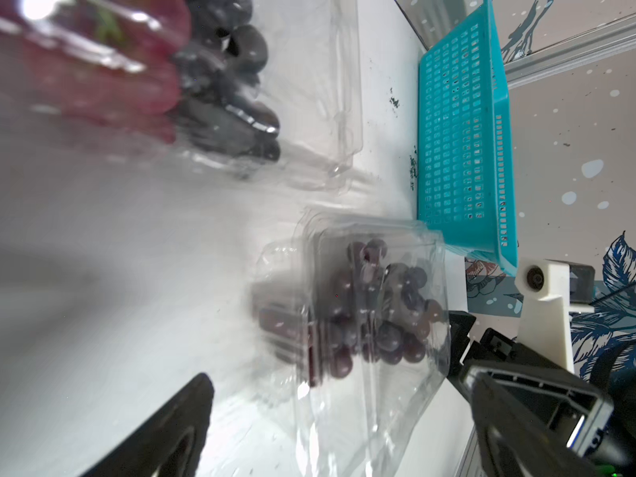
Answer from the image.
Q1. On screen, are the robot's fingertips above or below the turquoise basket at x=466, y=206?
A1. Below.

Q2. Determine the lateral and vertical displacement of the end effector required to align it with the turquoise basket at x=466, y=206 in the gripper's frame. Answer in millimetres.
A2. 158 mm to the right, 34 mm down.

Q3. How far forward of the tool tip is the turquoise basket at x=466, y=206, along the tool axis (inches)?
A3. ~10 in.

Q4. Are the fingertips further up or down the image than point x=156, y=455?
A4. Up.

